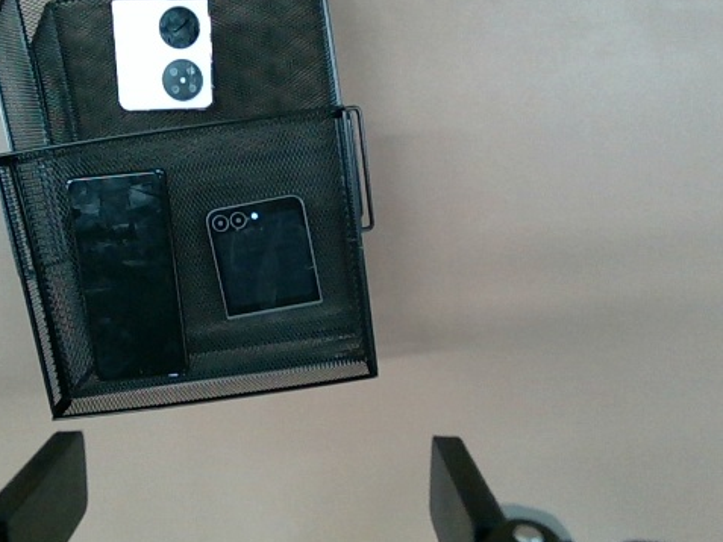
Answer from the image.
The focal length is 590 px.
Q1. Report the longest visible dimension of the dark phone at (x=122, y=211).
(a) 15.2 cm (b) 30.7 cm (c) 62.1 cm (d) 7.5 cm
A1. (a)

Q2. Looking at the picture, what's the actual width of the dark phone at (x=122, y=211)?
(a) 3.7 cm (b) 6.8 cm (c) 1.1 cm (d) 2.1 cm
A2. (b)

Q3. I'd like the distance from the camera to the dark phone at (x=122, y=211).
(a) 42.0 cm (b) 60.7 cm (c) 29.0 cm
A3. (a)

